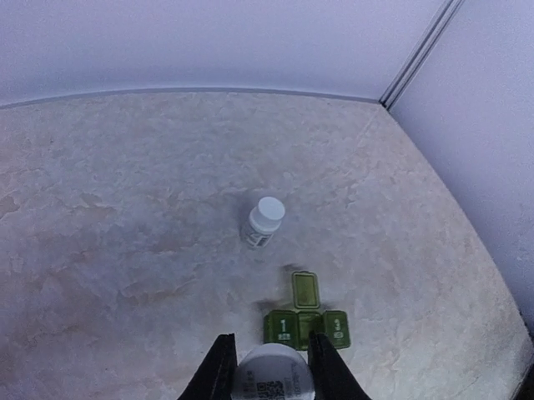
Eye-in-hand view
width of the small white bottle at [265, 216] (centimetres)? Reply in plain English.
The small white bottle at [265, 216] is roughly 3.1 centimetres across.
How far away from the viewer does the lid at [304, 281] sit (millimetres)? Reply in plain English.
In camera coordinates, the lid at [304, 281] has a depth of 301 millimetres.
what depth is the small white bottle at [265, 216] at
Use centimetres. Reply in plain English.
The distance between the lens and the small white bottle at [265, 216] is 28.8 centimetres.
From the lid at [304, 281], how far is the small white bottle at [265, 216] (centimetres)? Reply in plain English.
Measured in 3D, the distance from the lid at [304, 281] to the small white bottle at [265, 216] is 8.2 centimetres.
